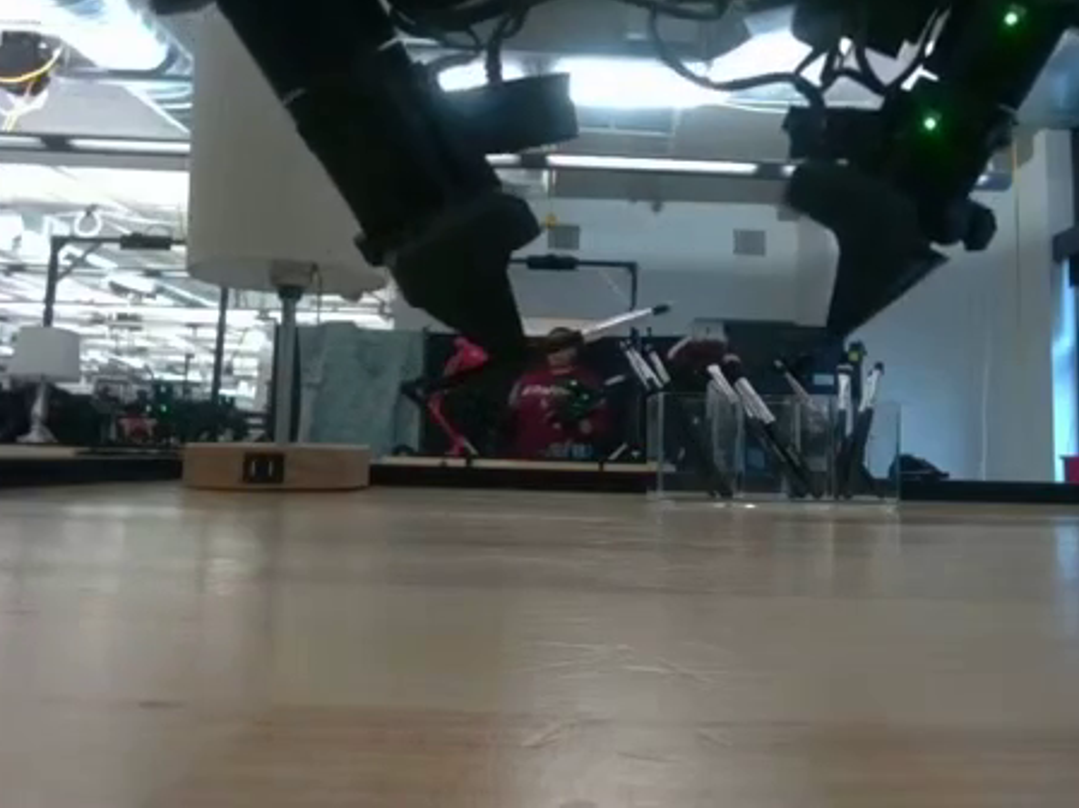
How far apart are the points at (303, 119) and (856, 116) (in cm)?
29.3
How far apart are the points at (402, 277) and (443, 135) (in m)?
0.083
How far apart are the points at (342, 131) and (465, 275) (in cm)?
9.0
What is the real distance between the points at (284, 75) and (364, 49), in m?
0.032
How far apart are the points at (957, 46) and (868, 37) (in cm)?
4.5
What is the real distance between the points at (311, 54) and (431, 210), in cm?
8.3
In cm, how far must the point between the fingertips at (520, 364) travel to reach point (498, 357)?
1.9
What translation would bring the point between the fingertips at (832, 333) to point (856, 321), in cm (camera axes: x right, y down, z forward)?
1.0, -0.6, -1.6
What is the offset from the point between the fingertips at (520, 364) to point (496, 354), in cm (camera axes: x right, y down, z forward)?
-0.9, -0.4, -1.8
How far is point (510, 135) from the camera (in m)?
0.337
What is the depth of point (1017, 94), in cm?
40.3
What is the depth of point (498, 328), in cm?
37.1
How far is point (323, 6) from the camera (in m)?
0.296
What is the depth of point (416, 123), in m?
0.323
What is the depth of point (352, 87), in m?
0.307
